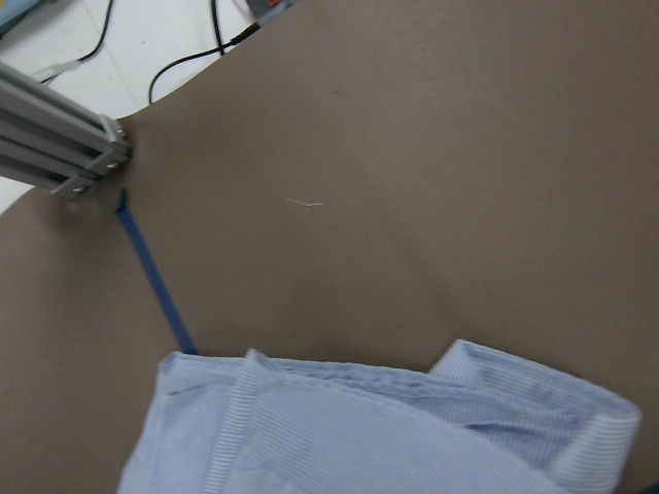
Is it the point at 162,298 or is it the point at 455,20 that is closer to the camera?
the point at 455,20

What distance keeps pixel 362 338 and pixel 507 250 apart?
0.110m

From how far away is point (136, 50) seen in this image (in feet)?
1.684

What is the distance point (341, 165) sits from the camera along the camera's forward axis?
1.112ft

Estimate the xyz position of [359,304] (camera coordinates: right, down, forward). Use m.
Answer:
(0.020, 0.040, 0.323)

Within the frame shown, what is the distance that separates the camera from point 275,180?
0.348m

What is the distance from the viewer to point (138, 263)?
365mm

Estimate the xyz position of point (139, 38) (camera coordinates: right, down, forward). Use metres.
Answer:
(-0.207, -0.224, 0.514)

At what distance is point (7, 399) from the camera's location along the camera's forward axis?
37.6 cm

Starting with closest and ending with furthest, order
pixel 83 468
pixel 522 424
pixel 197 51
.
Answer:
pixel 522 424
pixel 83 468
pixel 197 51

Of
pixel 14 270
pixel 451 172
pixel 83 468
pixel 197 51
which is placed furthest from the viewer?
pixel 197 51

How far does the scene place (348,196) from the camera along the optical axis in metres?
0.335

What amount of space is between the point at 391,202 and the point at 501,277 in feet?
0.286

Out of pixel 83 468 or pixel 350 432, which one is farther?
pixel 83 468

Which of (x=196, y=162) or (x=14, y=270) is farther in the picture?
(x=14, y=270)

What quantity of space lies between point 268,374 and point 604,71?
297mm

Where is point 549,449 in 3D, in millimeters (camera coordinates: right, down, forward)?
(132, 123, 287)

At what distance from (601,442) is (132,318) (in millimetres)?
323

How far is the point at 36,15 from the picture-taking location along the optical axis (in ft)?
1.809

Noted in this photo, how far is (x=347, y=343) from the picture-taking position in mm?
322

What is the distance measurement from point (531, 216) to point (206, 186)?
0.758ft

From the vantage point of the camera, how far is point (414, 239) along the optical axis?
12.64 inches

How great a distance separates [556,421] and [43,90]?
1.238 ft
